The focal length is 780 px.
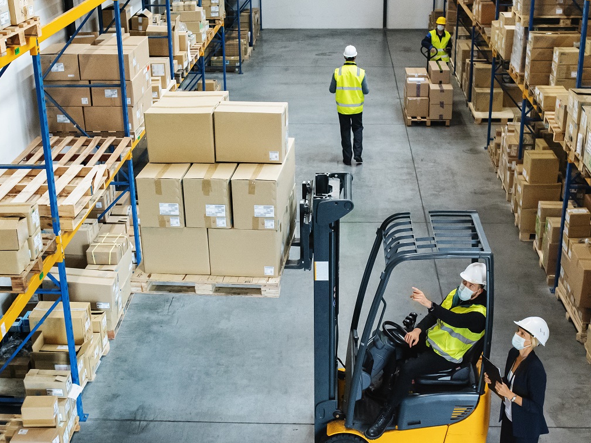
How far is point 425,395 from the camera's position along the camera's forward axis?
5.95 metres

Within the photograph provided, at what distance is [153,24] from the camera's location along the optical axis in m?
12.3

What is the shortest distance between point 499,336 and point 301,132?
7594mm

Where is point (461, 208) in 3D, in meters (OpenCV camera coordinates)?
(2.52, -0.19, 11.81)

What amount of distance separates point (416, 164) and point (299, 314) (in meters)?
5.36

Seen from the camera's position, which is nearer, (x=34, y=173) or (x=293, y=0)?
(x=34, y=173)

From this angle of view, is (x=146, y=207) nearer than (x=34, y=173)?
Yes

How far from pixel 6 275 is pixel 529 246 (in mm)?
7125

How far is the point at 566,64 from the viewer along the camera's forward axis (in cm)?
983

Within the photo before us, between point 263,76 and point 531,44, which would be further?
point 263,76

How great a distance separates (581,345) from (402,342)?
9.80 feet

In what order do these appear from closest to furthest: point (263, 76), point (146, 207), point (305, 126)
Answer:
point (146, 207) → point (305, 126) → point (263, 76)

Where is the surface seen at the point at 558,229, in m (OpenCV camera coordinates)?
(3.16, 0.09, 9.33)

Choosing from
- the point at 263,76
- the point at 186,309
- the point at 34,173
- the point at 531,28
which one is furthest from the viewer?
the point at 263,76

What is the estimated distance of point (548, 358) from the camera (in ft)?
26.1

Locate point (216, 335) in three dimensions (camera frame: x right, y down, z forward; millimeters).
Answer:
(-858, 1236, 8468)

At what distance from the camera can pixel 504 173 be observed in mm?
12185

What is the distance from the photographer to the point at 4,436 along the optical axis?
647cm

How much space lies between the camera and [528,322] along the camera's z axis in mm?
5483

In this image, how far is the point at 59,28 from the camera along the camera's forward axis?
6579 millimetres

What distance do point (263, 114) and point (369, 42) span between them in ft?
57.2

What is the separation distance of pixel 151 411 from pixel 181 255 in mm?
2062

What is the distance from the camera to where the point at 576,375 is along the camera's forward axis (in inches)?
302
